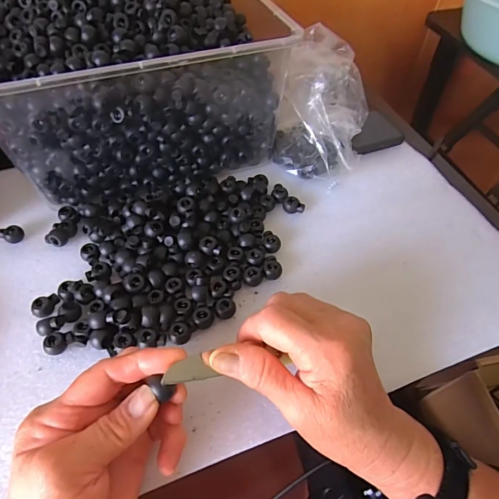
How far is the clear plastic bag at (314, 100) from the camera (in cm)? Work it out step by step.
Edge pixels: (333, 32), (303, 178)
Real size ≈ 16.5 cm
Apparent size = √((333 − 303)² + (178 − 32)²) = 149 px
Focal length ≈ 380 px
Depth = focal length × real size ÷ apparent size = 380 × 16.5 ÷ 149 = 42.1 cm
